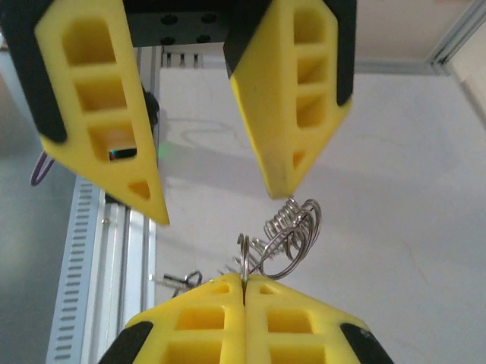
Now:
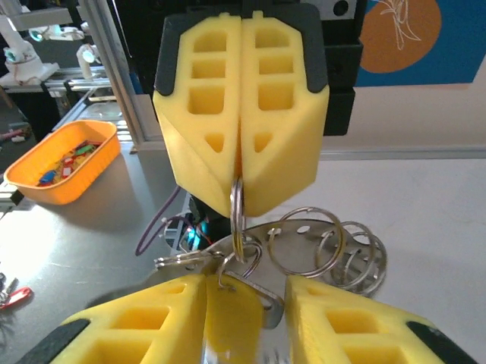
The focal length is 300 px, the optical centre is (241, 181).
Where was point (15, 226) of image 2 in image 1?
out of view
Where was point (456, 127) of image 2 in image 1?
[369, 39]
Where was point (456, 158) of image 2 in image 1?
[365, 73]
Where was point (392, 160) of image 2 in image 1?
hidden
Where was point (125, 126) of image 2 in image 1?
out of view
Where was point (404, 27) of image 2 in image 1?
out of view
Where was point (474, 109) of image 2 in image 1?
[388, 22]
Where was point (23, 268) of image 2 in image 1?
out of view
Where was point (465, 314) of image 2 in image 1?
[352, 217]
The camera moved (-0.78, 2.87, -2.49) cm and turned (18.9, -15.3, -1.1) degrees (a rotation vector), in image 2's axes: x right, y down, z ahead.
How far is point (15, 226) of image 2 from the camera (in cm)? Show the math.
Match in image 1: out of view, so can't triangulate
Estimated depth ≈ 60.6 cm
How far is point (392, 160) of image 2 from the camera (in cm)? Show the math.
Match in image 1: hidden, so can't triangulate
Estimated depth ≈ 67.7 cm
